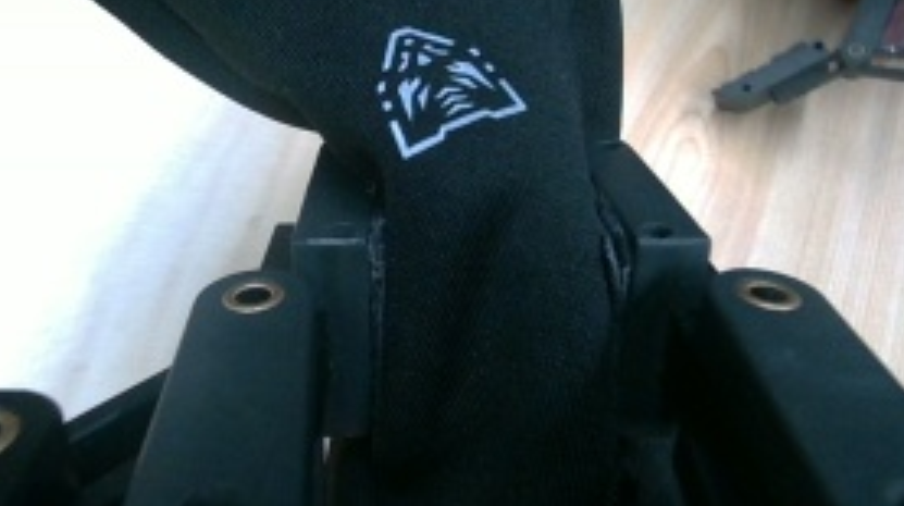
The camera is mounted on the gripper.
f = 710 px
I'm about to grab the white emblem. How wide is it in cm? 1.5 centimeters
Estimate the true distance between the white emblem at (442, 96) and the glove at (383, 17). Give it in cm. 1.3 centimeters
